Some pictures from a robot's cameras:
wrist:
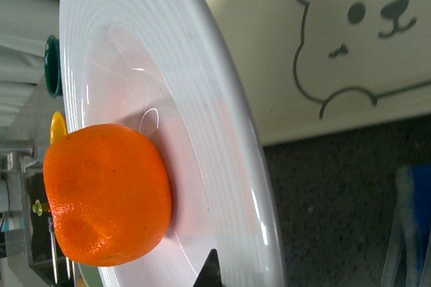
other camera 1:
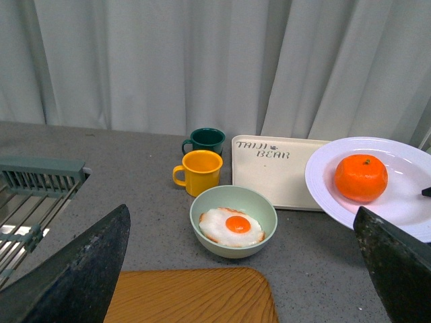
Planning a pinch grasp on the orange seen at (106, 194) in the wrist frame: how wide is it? 0.058 m
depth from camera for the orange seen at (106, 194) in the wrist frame 0.139 m
